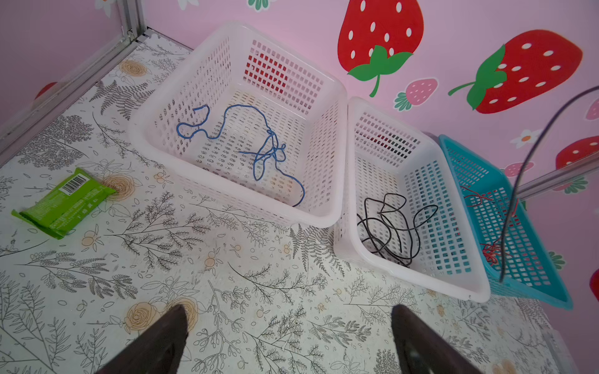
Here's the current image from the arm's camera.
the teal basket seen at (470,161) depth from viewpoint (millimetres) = 585
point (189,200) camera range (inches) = 12.4
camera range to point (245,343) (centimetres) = 26.1
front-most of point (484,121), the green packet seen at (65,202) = green packet seen at (65,202)
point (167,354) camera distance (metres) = 0.078
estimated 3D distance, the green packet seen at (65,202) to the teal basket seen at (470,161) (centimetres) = 84.3
